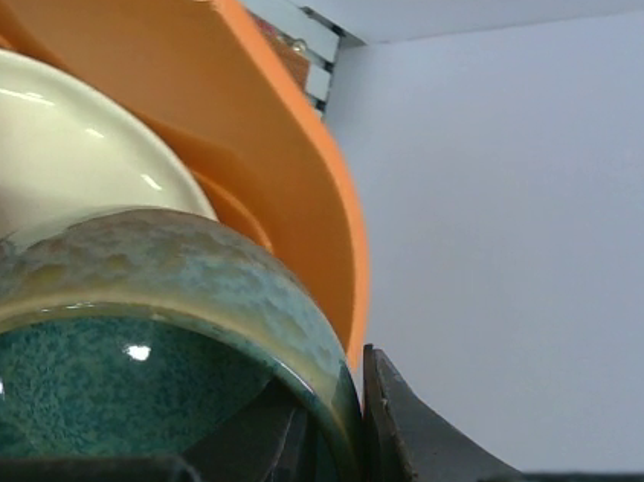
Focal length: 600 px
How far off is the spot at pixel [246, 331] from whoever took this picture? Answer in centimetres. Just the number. 10.1
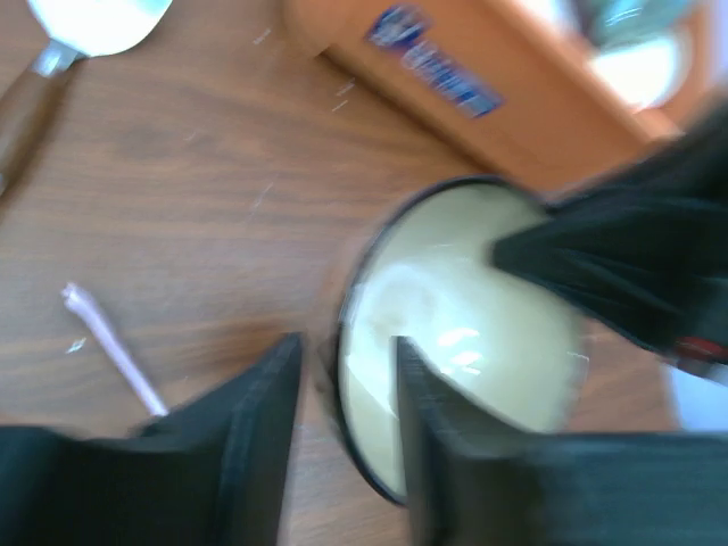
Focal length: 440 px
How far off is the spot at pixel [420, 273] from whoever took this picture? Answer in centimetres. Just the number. 19.7
